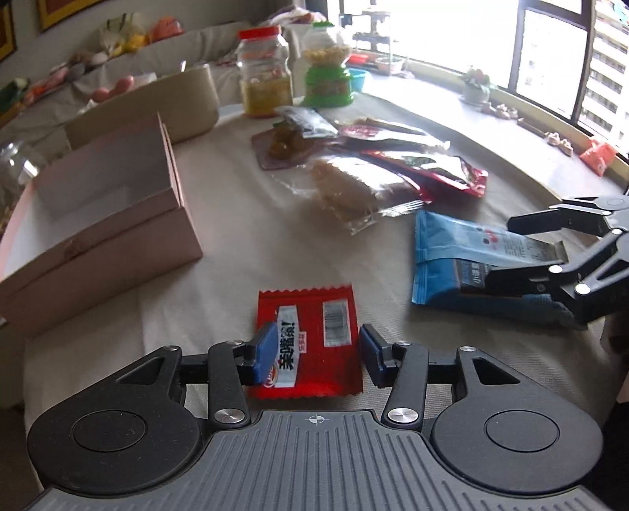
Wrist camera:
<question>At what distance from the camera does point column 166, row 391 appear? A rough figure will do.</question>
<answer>~7 cm</answer>
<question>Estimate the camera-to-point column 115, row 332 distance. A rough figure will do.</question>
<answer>~18 cm</answer>
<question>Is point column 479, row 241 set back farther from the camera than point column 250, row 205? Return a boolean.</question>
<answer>False</answer>
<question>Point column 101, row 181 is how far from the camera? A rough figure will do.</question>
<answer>~29 cm</answer>
